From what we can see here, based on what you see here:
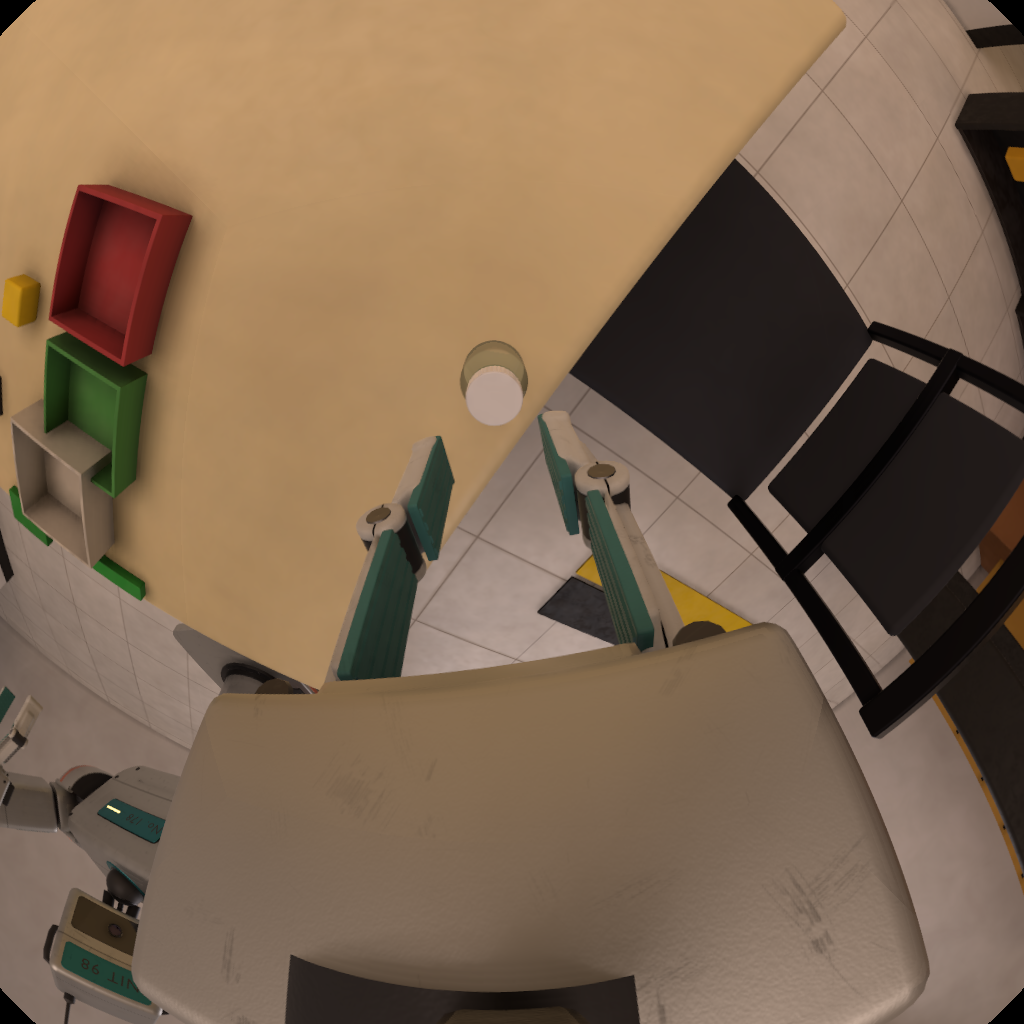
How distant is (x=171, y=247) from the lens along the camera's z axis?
0.206 m

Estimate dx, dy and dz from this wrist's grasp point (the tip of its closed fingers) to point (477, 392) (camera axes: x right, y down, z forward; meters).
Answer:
(-0.012, -0.047, 0.052)

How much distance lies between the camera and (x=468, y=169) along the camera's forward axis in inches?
8.57

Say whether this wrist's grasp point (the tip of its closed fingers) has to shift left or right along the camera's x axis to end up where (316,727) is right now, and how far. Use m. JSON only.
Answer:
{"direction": "left", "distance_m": 0.021}

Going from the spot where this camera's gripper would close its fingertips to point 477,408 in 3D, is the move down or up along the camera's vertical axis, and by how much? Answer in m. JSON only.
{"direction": "up", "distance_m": 0.039}

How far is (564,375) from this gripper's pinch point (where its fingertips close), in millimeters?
172

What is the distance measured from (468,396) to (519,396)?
28mm

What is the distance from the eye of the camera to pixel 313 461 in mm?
333

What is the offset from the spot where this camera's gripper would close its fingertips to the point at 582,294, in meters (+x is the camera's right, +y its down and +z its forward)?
(0.057, -0.137, 0.099)

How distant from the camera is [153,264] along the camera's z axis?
0.648 feet

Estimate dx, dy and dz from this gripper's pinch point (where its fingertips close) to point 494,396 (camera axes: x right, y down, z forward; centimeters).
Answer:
(-0.3, -4.5, 5.4)

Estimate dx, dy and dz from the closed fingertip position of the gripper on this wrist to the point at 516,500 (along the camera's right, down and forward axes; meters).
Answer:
(0.020, -0.015, 1.058)

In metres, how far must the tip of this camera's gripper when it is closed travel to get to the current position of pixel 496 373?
0.074

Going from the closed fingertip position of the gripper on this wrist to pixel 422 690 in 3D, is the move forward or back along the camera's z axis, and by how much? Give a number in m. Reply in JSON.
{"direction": "back", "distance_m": 0.117}

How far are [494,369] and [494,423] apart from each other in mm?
31

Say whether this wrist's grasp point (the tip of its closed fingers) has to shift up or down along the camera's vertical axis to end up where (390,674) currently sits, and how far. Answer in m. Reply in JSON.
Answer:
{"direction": "down", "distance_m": 0.060}

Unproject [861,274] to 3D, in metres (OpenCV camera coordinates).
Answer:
(1.073, -0.729, 0.828)

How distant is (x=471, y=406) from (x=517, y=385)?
0.028 m

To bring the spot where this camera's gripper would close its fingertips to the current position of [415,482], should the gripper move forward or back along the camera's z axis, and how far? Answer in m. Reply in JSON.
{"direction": "back", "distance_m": 0.025}

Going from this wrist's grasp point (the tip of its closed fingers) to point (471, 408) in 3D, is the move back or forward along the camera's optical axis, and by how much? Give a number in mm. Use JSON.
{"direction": "forward", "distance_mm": 57}
